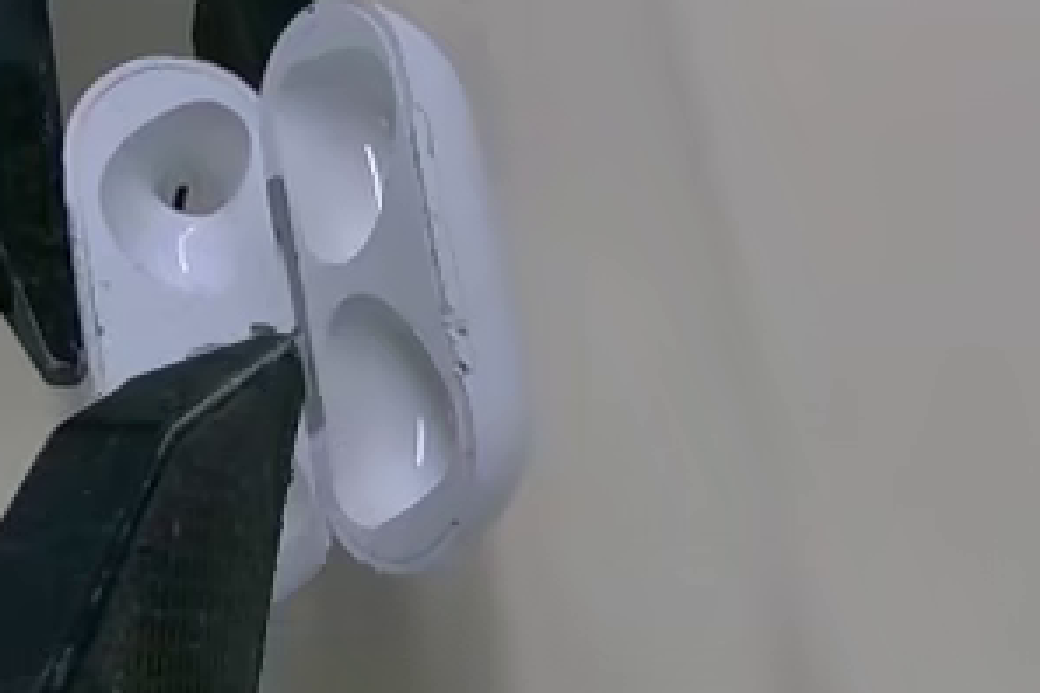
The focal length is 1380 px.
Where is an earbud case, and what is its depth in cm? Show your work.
Location: (313, 208)
Edges: (90, 344), (498, 257)
Apparent span = sqrt((498 - 90)**2 + (344 - 257)**2) = 417 px
True span ~ 3.7 cm
Distance = focal length * true span / apparent span = 1380 * 3.7 / 417 = 12.2 cm
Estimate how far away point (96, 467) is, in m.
0.074
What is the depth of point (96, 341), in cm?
12.1
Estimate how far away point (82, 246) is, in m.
0.124
